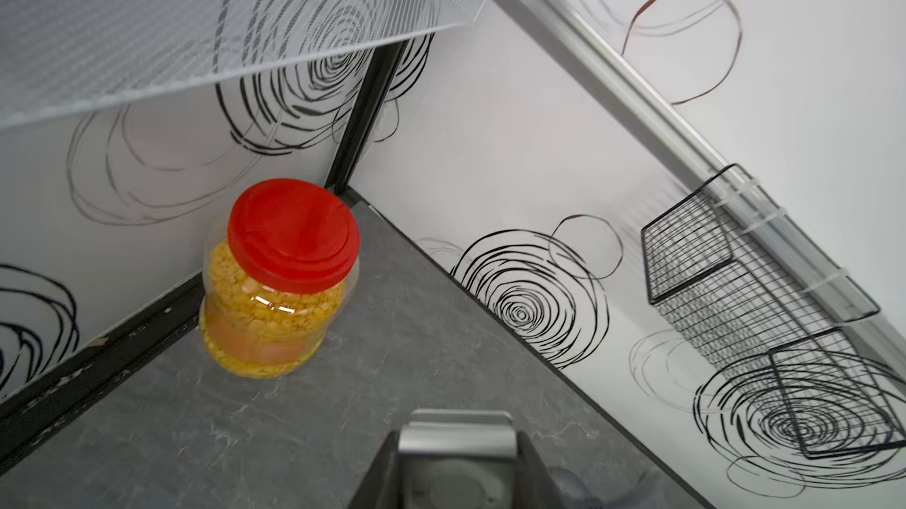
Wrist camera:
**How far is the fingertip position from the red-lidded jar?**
About 23.5 cm

